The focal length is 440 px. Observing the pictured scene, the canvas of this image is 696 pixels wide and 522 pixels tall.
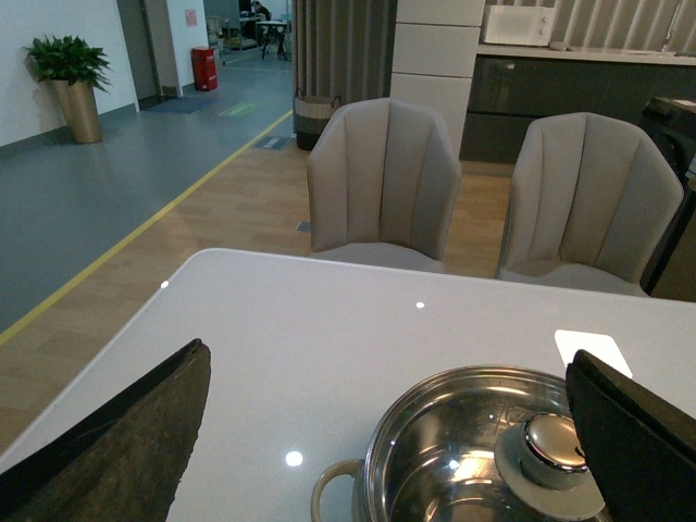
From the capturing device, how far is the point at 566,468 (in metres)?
0.254

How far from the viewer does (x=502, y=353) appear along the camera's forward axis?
2.082 ft

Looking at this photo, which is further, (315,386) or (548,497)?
(315,386)

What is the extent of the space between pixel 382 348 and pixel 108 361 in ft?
1.267

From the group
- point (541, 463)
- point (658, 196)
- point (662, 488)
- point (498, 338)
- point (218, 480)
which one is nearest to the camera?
point (662, 488)

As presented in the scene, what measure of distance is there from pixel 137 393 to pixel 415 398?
319 mm

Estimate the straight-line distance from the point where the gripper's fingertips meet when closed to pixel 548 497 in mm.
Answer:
230

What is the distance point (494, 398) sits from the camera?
1.278ft

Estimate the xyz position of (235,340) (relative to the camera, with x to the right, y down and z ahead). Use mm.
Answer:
(-166, 110, 647)

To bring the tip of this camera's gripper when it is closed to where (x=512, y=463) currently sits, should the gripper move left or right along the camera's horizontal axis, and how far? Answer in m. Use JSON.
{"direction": "right", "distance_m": 0.098}

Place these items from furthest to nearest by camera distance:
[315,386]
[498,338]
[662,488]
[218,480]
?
[498,338]
[315,386]
[218,480]
[662,488]

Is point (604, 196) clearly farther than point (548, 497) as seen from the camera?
Yes

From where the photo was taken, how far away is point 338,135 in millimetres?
1367

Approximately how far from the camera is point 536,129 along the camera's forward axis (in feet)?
4.189

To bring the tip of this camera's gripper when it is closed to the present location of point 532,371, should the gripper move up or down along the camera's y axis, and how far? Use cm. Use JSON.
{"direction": "down", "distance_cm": 7.3}

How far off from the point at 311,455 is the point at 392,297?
0.333m

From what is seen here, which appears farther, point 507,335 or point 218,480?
point 507,335

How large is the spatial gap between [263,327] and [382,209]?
2.994 feet

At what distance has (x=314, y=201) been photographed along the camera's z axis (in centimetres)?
141.3

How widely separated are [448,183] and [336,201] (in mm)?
367

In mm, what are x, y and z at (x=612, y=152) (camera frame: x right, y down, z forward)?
(786, -338, 1272)

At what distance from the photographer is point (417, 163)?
1387 mm

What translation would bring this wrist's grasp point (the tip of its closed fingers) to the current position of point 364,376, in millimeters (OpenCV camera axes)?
(16, 127, 487)

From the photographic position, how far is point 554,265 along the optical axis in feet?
4.700

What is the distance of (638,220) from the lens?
4.236ft

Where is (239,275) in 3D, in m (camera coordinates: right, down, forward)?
(-0.196, 0.015, 0.798)

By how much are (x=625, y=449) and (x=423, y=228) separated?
1.385 meters
